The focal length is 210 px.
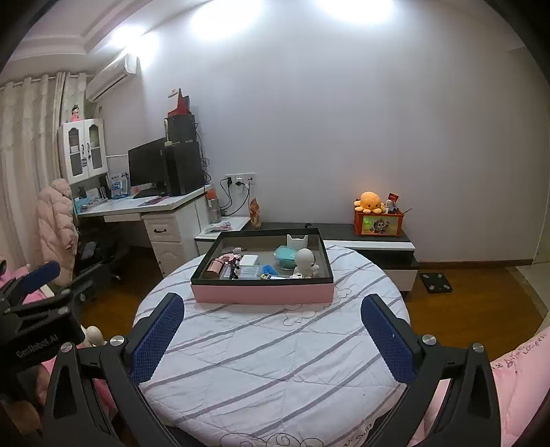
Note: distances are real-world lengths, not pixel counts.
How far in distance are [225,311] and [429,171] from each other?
1.627m

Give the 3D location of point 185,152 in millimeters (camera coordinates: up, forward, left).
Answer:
(593, 1335, 604)

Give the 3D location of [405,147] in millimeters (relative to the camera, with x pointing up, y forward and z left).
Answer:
(627, 1191, -958)

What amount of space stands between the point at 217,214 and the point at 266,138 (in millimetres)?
691

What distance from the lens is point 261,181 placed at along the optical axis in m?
1.553

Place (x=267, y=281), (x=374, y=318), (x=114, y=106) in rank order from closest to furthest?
(x=374, y=318) < (x=267, y=281) < (x=114, y=106)

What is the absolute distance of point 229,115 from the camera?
1.390 meters

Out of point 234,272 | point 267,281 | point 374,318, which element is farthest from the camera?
point 234,272

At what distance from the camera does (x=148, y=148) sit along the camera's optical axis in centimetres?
146.5

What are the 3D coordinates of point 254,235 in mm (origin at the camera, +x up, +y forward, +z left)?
(0, 599, 48)

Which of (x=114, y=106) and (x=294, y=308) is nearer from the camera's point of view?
(x=294, y=308)

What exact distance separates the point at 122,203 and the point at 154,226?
63.8 centimetres

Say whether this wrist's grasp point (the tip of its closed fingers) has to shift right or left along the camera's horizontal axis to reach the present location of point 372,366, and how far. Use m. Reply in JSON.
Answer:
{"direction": "right", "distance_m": 0.148}

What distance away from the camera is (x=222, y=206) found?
1.710 m

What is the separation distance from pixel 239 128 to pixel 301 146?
483 millimetres

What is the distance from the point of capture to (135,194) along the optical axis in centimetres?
183.4

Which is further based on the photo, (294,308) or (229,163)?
(229,163)

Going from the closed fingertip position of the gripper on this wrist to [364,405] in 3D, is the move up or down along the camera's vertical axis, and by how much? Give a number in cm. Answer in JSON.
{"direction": "down", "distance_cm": 18.2}

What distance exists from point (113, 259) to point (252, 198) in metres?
1.466

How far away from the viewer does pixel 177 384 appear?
233 mm

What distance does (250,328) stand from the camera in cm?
34.7

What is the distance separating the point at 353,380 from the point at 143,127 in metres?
2.273

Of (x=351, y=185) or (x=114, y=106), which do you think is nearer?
(x=351, y=185)

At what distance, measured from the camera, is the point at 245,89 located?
1.281 m

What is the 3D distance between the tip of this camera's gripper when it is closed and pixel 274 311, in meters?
0.276

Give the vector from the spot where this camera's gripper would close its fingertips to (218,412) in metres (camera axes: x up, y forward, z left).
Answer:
(-0.193, 0.068, 0.070)

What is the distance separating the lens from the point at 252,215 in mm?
1497
